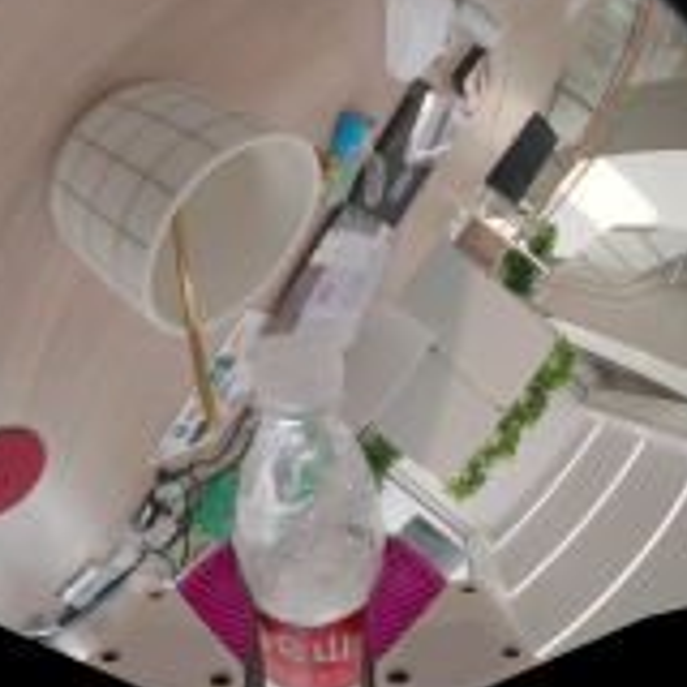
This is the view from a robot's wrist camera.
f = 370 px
How much farther than point 276,594 is point 388,414 from the camera?
264.4 centimeters
Between point 388,414 and the pale cup at 178,186, what's the distance?
273.0 centimeters
By how much does the camera's distance to point 478,530 exceed its distance to point 6,311?
552.0 centimeters
How far is point 118,311 beyond point 195,671 as seen from the camera?
14.9 centimeters
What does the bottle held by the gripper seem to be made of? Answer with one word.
Plastic
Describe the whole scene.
A gripper with magenta fingers holds a clear bottle with a white cap and a red label above a pale wood-look table. A white cup with a grid pattern lies tilted nearby with a gold-coloured stick in it, and various small items and cables are spread along the table. Behind it is a bright indoor space with green plants, grey panels and strips of light.
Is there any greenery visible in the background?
Yes, there are rows of green plants in the background.
